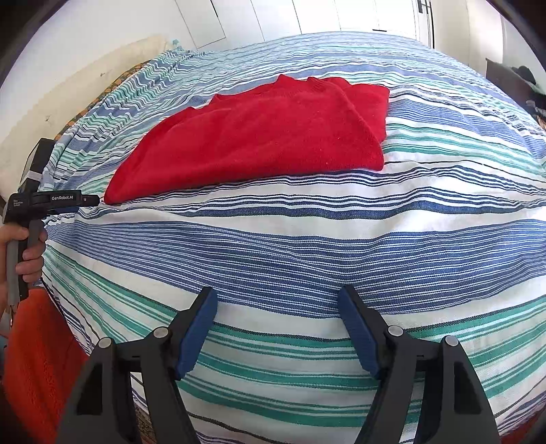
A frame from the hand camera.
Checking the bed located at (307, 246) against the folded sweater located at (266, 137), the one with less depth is the bed.
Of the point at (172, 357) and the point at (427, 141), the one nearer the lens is the point at (172, 357).
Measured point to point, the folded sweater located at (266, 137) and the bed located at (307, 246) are 12 cm apart.
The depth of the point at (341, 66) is 31 cm.
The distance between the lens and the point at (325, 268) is 12 cm.
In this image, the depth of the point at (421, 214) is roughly 11 cm.
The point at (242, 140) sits 20 cm from the camera.
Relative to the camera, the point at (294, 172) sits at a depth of 16 cm.
